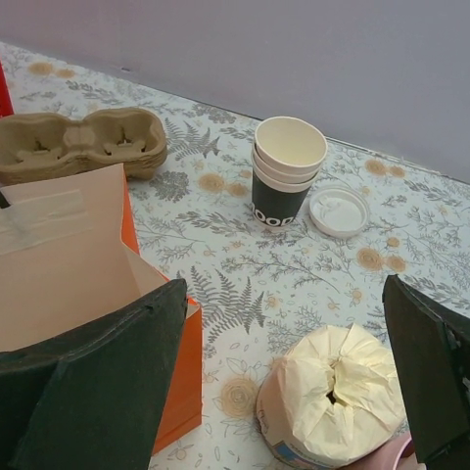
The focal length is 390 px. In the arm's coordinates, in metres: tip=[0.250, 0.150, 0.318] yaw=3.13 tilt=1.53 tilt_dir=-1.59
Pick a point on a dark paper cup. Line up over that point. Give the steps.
Dark paper cup: at (278, 201)
Spot straight below the gripper: (233, 440)
Gap right in the image: about 0.027 m
Gap up in the image: about 0.265 m
Image right, in the arm's axes = (cos(yaw), sin(yaw)) = (cos(3.13), sin(3.13)) = (-1.000, 0.012)
Image up, in the arm's axes = (-sin(yaw), cos(yaw)) = (-0.012, -1.000)
Move = gap right * image right + gap up * image up = 0.027 * (-1.000, 0.012) + 0.265 * (-0.012, -1.000) = (-0.030, -0.265) m
Target = tip + move = (0.250, 0.150) + (-0.030, -0.265) = (0.220, -0.115) m
Length of the move = sqrt((-0.030)^2 + (-0.265)^2) = 0.267 m
Lined up to begin with (within 0.02 m)? 0.267 >= 0.02, so no
